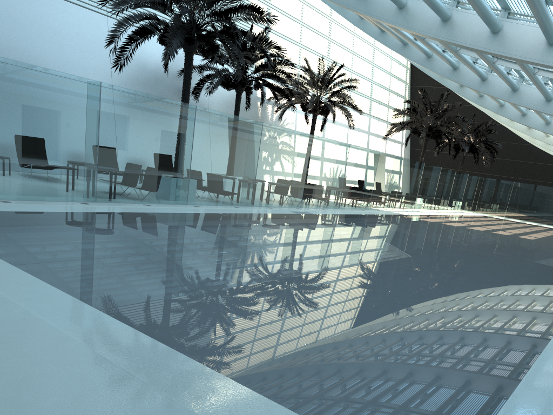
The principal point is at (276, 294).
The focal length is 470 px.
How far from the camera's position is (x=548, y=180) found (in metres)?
34.4

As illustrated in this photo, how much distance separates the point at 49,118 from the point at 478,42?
840cm

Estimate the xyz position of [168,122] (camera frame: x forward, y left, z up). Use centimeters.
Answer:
(1203, 277, 441)

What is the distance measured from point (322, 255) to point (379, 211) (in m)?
14.3

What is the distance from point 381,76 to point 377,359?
117 feet

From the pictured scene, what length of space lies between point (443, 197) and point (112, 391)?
98.8ft

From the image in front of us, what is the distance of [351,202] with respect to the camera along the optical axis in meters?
20.7

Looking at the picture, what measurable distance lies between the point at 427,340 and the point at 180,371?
9.37ft

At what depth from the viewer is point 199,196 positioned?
1357 centimetres

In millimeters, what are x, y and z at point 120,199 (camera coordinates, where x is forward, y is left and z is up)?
(11571, 3829, 2359)

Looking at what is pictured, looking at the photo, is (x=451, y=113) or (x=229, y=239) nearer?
(x=229, y=239)

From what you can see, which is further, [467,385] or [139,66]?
[139,66]

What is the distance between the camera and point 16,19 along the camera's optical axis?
14.8 m

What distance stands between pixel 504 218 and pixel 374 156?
60.6 feet

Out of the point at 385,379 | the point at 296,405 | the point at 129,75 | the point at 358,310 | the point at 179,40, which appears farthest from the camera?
the point at 129,75

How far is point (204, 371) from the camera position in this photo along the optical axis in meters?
3.59

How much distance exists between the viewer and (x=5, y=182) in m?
9.40

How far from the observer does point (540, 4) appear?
6216 mm

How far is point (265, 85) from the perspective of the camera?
19.4m

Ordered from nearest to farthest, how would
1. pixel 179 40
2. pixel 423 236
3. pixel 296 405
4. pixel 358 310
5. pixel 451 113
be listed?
1. pixel 296 405
2. pixel 358 310
3. pixel 179 40
4. pixel 423 236
5. pixel 451 113

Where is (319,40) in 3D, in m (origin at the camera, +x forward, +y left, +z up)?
(28.29, -2.58, 15.27)

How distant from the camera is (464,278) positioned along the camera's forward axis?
9.04m

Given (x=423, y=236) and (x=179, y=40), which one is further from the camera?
(x=423, y=236)
